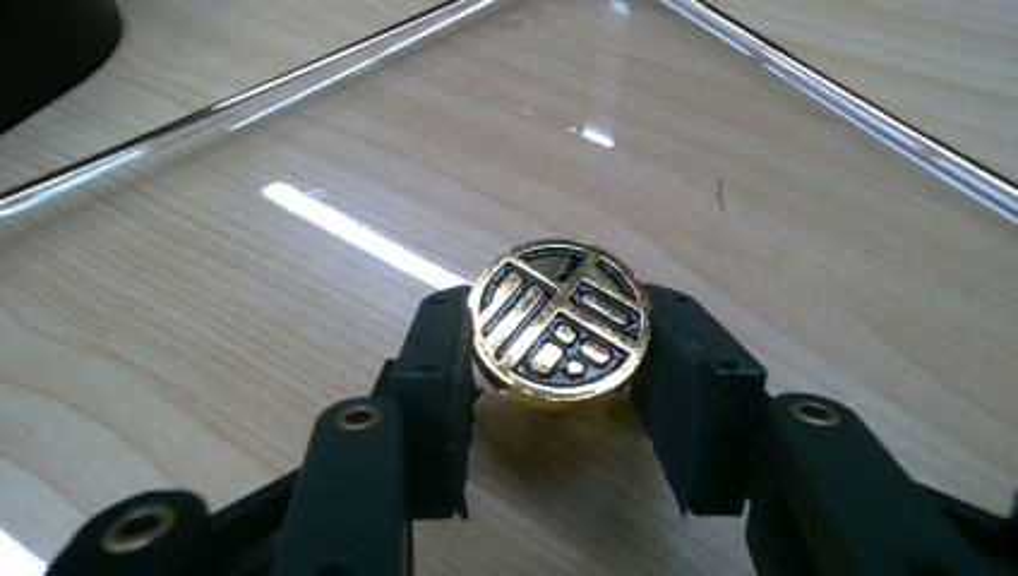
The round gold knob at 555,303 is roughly 2.7 cm across.
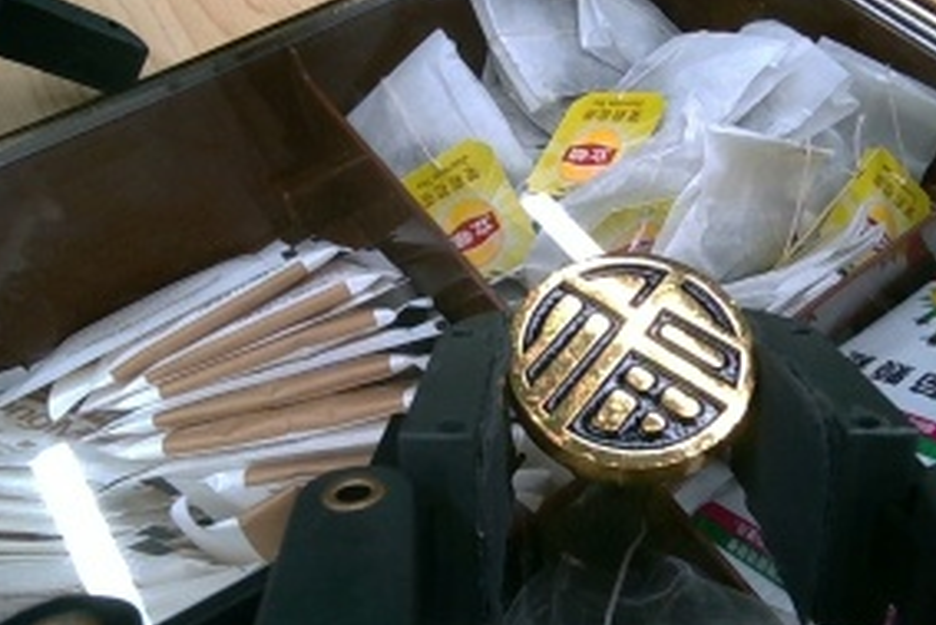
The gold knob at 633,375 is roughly 2.8 cm across.
